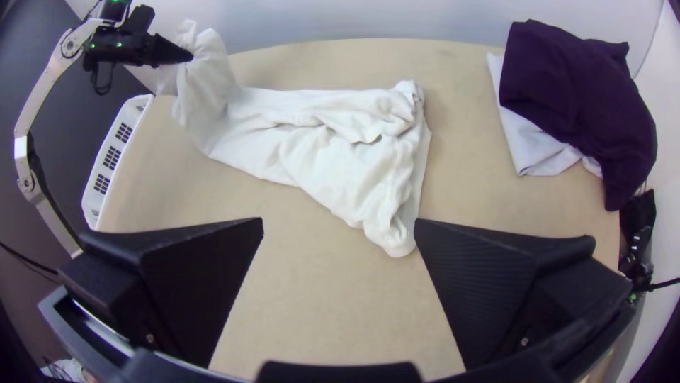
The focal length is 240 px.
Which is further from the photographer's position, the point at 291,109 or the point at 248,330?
the point at 291,109

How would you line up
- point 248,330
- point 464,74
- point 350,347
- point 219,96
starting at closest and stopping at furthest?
point 350,347 → point 248,330 → point 464,74 → point 219,96

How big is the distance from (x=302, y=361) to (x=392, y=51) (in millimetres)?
498

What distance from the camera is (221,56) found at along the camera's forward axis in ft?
1.176

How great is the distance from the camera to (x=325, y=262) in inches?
10.82

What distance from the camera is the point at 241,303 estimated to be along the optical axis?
0.903ft

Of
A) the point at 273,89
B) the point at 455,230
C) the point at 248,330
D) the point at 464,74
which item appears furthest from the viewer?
the point at 273,89

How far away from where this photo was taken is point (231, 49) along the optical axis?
0.737 meters

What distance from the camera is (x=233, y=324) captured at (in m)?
0.263

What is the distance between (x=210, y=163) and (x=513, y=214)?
485mm

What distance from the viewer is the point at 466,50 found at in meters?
0.357

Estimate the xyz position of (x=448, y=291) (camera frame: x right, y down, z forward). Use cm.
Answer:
(3.9, 4.7, 7.4)

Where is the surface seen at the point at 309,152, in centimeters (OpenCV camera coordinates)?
(-4.1, -1.4, 32.3)

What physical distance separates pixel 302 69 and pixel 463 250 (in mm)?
445

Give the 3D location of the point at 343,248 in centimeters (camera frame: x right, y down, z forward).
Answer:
(0.4, 10.2, 27.7)

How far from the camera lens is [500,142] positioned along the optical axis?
0.273 meters

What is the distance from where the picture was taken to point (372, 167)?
26.3cm

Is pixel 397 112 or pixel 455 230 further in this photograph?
pixel 397 112

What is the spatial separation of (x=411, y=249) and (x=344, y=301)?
9.8 centimetres

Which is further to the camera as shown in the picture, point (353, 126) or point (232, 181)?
point (232, 181)

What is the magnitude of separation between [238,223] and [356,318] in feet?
0.732

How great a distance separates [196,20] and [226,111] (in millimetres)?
524

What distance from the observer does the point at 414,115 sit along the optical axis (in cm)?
27.3
